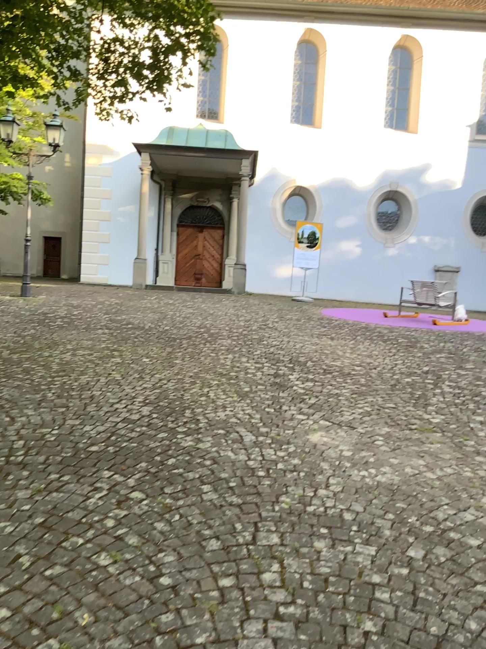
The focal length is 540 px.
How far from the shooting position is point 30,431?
366 cm

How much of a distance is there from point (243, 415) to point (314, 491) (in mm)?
1424

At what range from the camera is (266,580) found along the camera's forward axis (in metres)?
2.13

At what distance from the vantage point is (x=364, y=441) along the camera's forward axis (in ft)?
12.9

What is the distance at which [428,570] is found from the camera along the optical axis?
2254mm

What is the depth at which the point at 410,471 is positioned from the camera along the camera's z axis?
335cm

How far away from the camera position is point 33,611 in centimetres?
189

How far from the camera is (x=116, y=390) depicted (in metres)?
4.75

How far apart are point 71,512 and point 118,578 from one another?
0.61m

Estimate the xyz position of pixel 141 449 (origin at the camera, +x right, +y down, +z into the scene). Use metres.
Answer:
(-0.65, 0.85, 3.47)

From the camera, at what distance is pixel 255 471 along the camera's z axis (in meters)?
3.22

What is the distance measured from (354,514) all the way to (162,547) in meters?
1.01

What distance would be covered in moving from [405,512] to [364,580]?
2.35 feet

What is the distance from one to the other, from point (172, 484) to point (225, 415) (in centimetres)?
136

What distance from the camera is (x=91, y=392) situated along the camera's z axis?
4625 mm

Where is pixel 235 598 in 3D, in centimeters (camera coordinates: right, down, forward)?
(-2, 105, 202)

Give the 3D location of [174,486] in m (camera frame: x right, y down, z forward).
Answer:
(-0.37, 0.93, 2.94)
